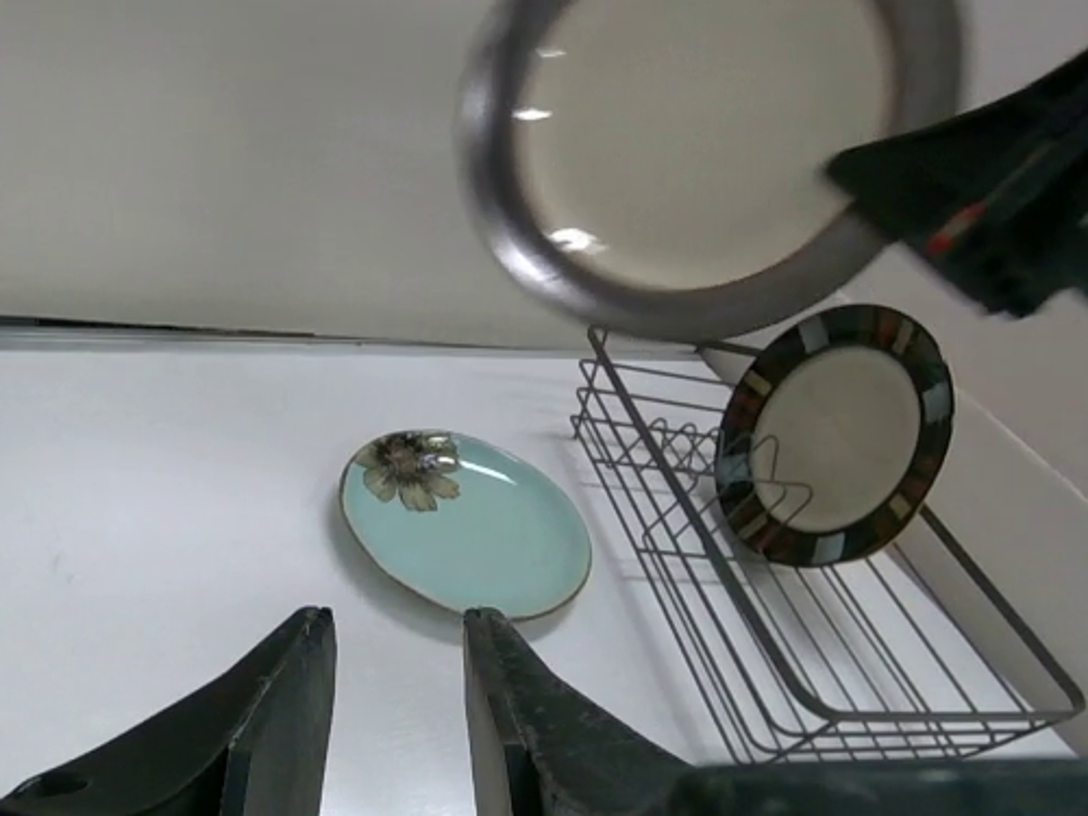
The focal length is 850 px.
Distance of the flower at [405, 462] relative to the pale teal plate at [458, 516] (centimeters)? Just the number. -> 6.2
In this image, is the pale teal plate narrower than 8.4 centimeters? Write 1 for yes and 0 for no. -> 0
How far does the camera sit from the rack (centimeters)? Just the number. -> 69.4
